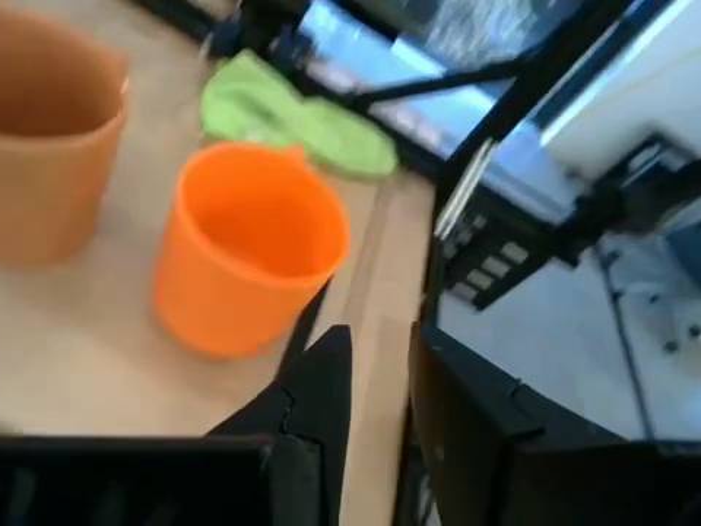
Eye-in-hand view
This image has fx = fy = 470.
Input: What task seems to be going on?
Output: Possibly reaching for a mug
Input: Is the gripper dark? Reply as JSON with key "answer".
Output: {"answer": "yes"}
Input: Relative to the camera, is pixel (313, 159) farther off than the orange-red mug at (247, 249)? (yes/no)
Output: yes
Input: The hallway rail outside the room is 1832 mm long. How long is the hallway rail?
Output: 1832 mm
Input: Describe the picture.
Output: A dark gripper is over a light wooden surface holding two orange-toned mugs and a bright green cloth-like item, with black framing and a blurry room beyond.
